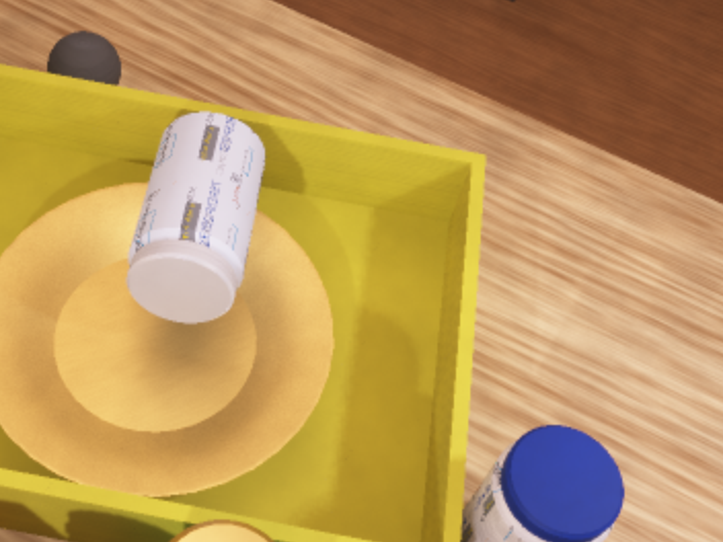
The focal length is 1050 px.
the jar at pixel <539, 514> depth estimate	55.2 cm
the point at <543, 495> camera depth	55.8 cm
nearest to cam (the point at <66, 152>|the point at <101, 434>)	the point at <101, 434>
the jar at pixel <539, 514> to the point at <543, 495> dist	1.1 cm
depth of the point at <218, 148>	67.7 cm
